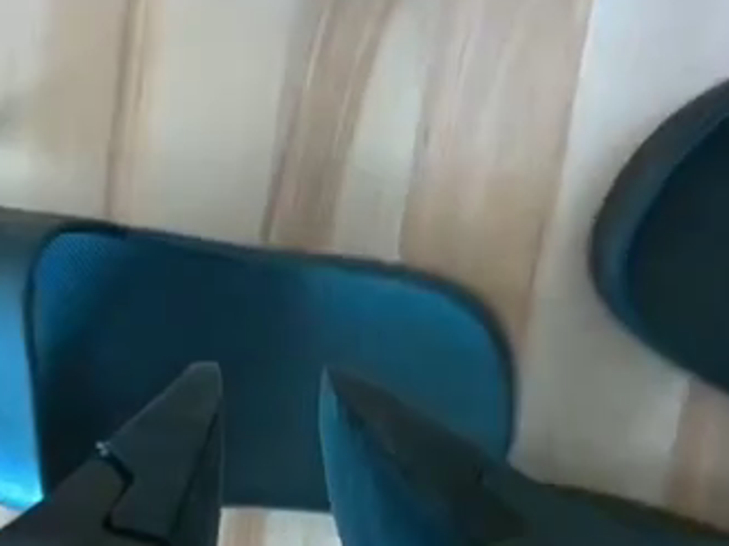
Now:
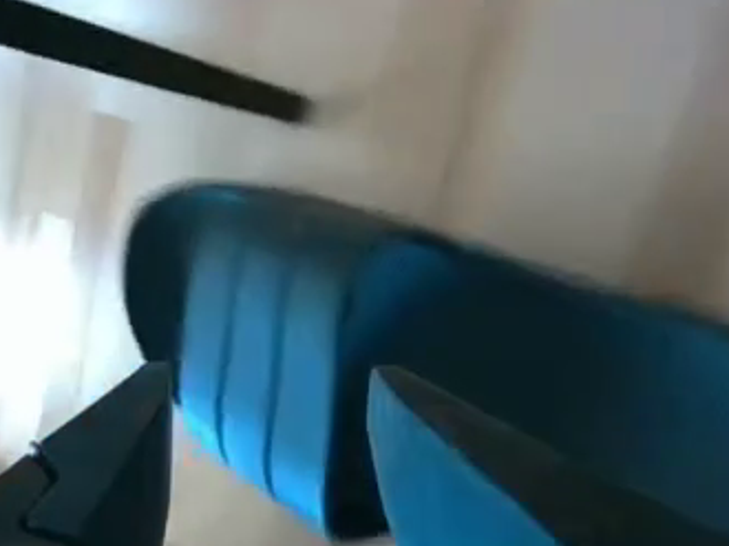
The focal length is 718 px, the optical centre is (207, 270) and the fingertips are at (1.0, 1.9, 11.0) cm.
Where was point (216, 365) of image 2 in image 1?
out of view
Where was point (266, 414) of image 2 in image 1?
out of view
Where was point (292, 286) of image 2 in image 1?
out of view
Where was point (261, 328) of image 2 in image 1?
out of view
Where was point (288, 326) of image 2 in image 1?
out of view
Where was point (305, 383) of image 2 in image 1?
[6, 382]
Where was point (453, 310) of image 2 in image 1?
[129, 287]
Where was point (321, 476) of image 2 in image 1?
[37, 468]
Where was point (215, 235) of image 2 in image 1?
out of view
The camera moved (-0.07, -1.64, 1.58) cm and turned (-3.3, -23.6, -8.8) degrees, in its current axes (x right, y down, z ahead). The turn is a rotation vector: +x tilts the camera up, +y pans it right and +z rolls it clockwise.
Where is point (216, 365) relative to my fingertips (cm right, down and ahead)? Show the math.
In image 1: out of view, so can't triangulate
Estimated depth: about 22.4 cm
Right of the camera = (x - centre x) * depth / focal length = (216 - 207) * 22.4 / 718 = 0.3 cm
Down from the camera = (y - centre y) * depth / focal length = (365 - 270) * 22.4 / 718 = 3.0 cm
Offset = (right, down, depth) - fingertips = (0.3, 3.0, 22.4) - (1.0, 1.9, 11.0) = (-0.7, 1.1, 11.4) cm
Would the fingertips close on that exact spot? no
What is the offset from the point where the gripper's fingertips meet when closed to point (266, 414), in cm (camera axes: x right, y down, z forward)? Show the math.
In image 1: out of view, so can't triangulate
Estimated depth: about 21.0 cm
Right of the camera = (x - centre x) * depth / focal length = (266 - 207) * 21.0 / 718 = 1.7 cm
Down from the camera = (y - centre y) * depth / focal length = (414 - 270) * 21.0 / 718 = 4.2 cm
Offset = (right, down, depth) - fingertips = (1.7, 4.2, 21.0) - (1.0, 1.9, 11.0) = (0.7, 2.3, 10.0) cm
Would the fingertips close on that exact spot? no
